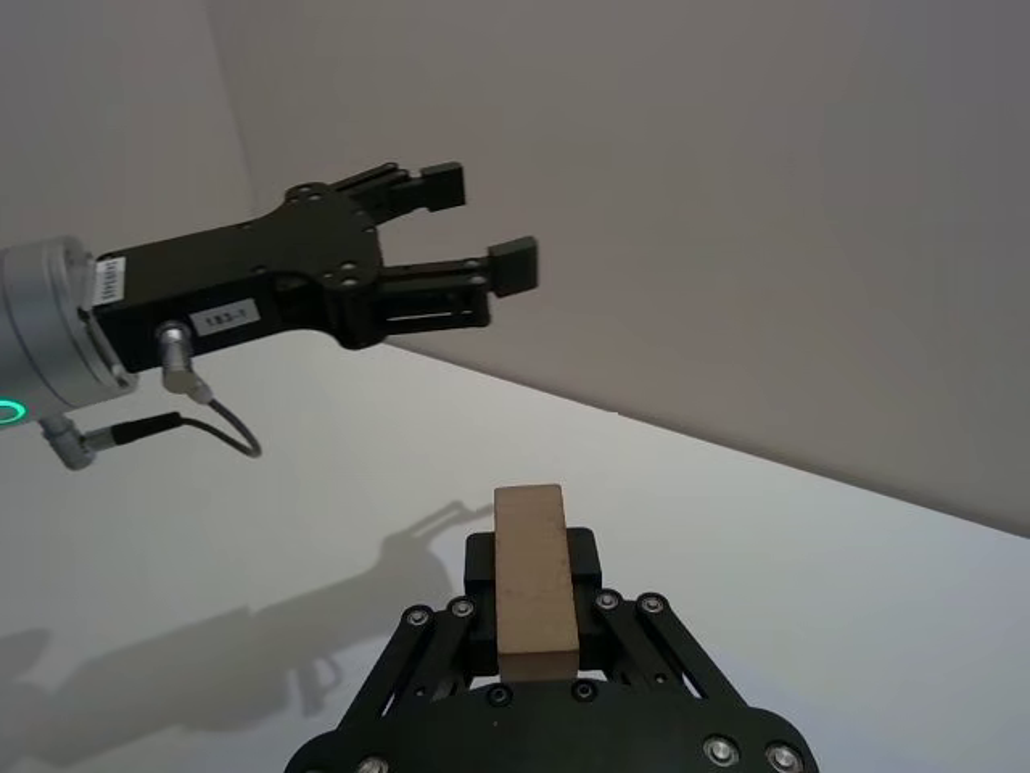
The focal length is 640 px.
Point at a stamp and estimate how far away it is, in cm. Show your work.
Pixel: (535, 567)
Edges: (495, 585), (571, 580)
Span in the image = √((571 - 495)² + (585 - 580)²) = 76 px
Real span ≈ 1.7 cm
Depth = focal length · real span / span in the image = 640 · 1.7 / 76 = 14.3 cm
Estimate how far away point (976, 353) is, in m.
0.350
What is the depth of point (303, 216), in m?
0.235
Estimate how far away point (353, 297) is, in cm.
20.4
